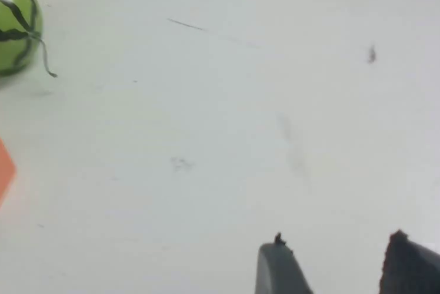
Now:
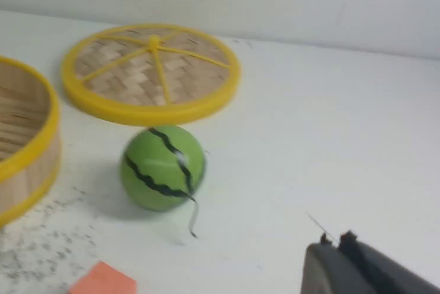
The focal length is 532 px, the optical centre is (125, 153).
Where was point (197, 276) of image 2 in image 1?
[71, 111]
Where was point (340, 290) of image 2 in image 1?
on the gripper
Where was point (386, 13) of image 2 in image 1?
out of view
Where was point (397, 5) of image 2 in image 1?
out of view
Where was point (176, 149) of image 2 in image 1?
out of view
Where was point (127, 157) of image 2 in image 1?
out of view
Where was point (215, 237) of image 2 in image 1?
[79, 71]
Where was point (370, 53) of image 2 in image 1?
out of view
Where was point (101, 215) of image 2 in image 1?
out of view
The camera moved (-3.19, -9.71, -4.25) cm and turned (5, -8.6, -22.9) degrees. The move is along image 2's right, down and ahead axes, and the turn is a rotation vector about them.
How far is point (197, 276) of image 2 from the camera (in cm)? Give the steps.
Match in image 1: (71, 111)
Lens distortion: small
With the camera's turn undone = (71, 111) rotated by (-5, 8.6, 22.9) degrees = (160, 155)
Shift in y = 155 - 276 = -121 px
Pixels from centre = 155 - 153 = 2 px
Depth = (focal length * move down - pixels from centre * move ahead) / shift = (532 * (-9.71) - 2 * (-4.25)) / (-121) = (-5165.72 - (-8.5)) / (-121) = -5157.22 / (-121) = 42.6 cm
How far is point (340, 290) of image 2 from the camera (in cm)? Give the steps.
Match in image 1: it moves with the camera, so can't triangulate
Depth ≈ 9.1 cm
